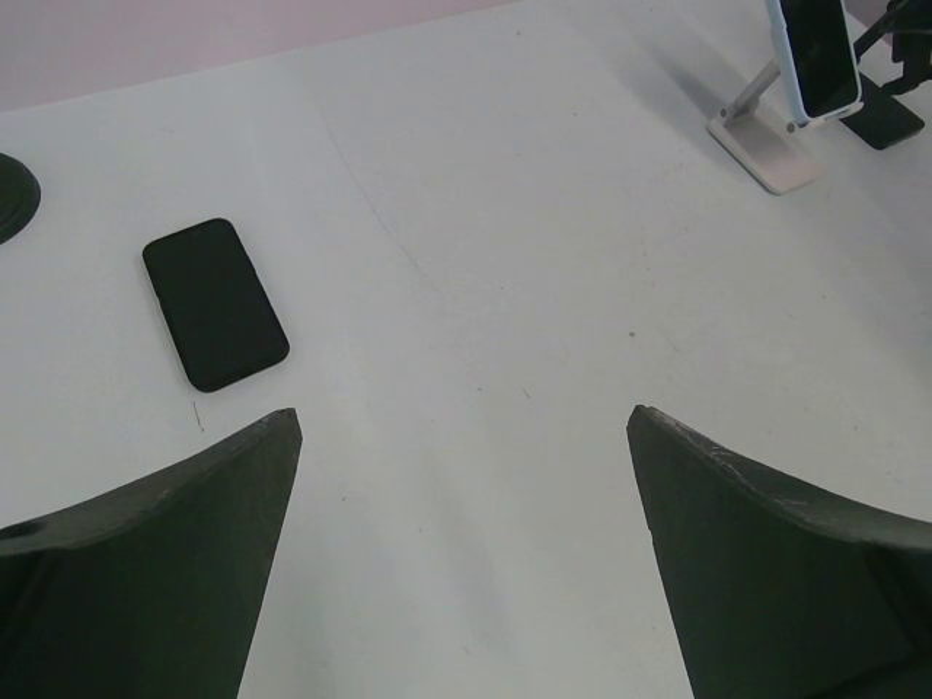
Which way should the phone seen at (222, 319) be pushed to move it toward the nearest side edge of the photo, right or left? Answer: Left.
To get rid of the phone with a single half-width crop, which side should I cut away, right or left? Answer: Left.
